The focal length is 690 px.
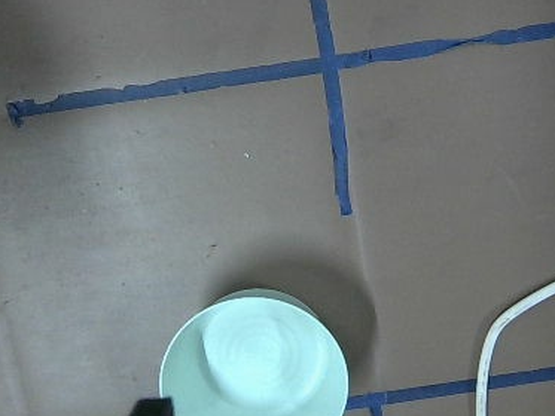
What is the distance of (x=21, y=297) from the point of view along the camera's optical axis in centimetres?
48.6

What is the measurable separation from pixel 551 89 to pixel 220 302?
0.25m

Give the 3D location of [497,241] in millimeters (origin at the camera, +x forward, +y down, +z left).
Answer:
(455, 23, -148)

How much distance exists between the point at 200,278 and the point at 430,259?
156mm

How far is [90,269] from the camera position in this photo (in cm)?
47.8

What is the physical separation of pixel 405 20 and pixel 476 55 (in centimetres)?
5.1

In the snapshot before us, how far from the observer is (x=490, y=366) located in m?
0.48

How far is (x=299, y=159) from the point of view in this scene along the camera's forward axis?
448 mm

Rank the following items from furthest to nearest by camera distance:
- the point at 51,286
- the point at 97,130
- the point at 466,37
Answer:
the point at 51,286, the point at 97,130, the point at 466,37

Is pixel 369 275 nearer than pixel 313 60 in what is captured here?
No

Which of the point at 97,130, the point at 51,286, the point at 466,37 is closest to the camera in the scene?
the point at 466,37

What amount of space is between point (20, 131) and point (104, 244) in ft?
0.30

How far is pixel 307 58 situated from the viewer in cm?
43.0

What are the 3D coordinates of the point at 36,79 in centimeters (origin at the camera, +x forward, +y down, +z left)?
(44.5, -8.2, 15.2)

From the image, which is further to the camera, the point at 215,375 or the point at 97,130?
the point at 215,375

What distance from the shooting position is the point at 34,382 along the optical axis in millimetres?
503

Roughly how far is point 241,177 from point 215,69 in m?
0.07

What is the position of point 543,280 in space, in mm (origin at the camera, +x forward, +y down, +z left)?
(461, 50, -181)

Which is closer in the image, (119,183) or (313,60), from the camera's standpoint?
(313,60)

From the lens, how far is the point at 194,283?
0.48 meters

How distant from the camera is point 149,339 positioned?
48.9 cm

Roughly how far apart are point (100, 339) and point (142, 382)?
4.2 cm

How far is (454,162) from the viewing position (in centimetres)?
44.3
